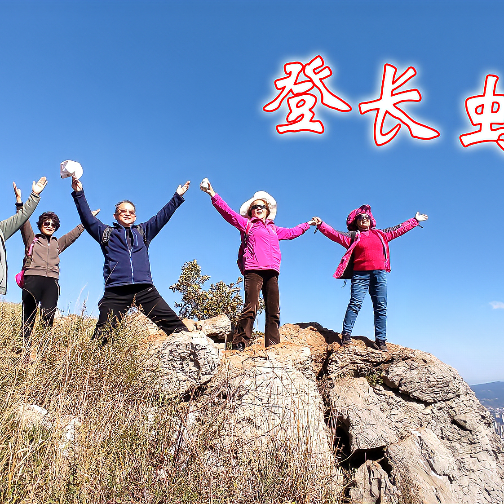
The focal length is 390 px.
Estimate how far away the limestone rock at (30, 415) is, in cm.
311.1
